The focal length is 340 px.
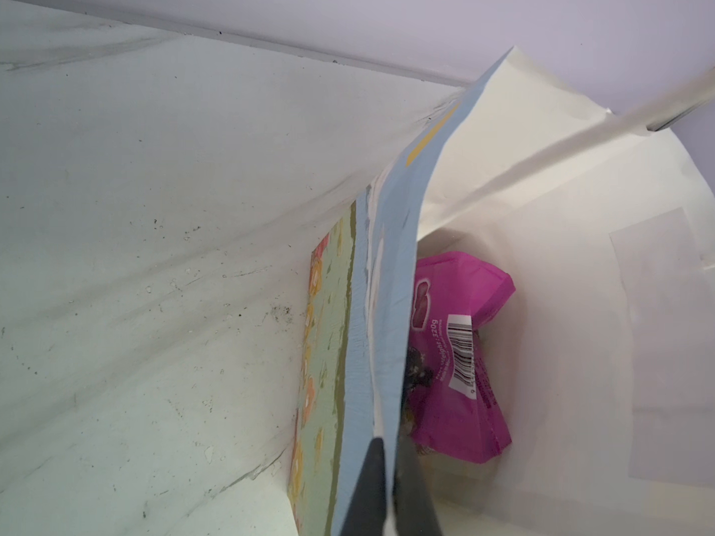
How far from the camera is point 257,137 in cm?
39.1

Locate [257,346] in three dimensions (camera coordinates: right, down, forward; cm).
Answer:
(-9.1, 6.9, 32.8)

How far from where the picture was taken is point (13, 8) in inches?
14.51

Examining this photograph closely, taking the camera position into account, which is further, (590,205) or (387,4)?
(387,4)

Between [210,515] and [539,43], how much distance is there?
656mm

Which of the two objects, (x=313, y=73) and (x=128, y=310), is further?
(x=313, y=73)

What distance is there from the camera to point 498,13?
0.426m

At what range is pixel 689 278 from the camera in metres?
0.168

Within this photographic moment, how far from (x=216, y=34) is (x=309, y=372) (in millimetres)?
395

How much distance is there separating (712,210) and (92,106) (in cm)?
50.4

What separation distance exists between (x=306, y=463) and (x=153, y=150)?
314 mm

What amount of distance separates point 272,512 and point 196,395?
0.370 ft

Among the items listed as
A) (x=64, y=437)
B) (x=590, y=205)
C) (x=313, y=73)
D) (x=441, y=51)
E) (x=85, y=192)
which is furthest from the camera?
(x=441, y=51)

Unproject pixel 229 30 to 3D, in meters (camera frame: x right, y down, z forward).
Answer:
(-0.156, -0.278, 0.438)

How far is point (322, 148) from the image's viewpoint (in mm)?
408

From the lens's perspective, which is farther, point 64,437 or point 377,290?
point 64,437

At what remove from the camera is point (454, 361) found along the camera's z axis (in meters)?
0.208

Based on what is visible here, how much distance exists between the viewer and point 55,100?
13.84 inches

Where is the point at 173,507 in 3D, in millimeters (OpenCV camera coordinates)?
(-141, 175, 280)

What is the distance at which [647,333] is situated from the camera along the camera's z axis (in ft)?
0.597

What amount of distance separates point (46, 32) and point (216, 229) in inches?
9.85

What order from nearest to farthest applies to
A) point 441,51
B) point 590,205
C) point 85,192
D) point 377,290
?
point 377,290 < point 590,205 < point 85,192 < point 441,51

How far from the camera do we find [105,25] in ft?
1.268
